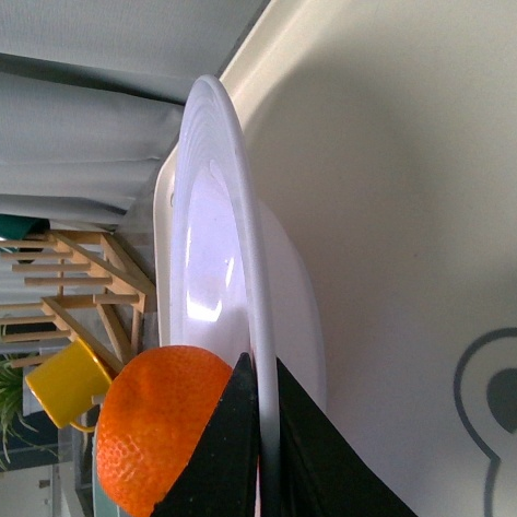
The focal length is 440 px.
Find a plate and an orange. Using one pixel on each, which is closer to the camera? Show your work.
Plate: at (227, 308), depth: about 19.8 cm
Orange: at (160, 403), depth: about 14.6 cm
Comparison: 14.6 < 19.8
Closer to the camera: orange
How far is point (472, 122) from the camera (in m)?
0.108
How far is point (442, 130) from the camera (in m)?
0.117
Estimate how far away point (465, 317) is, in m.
0.111
